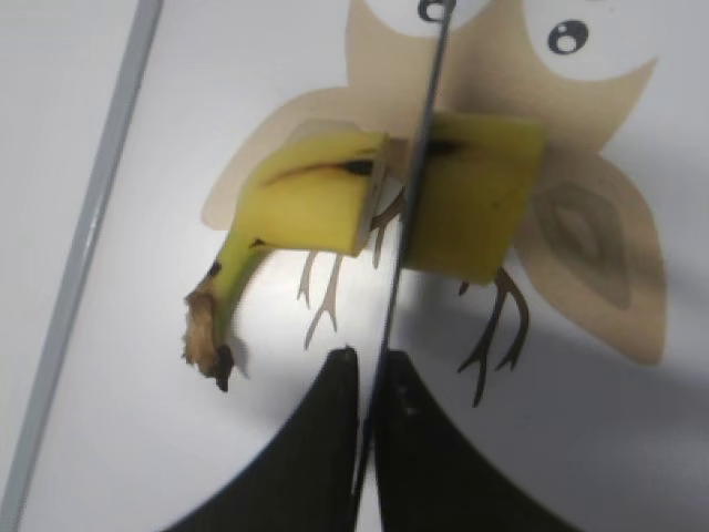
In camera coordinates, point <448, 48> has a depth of 16.1 centimeters.
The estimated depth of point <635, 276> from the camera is 15.5 centimeters.
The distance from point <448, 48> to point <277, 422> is 12.5 centimeters.
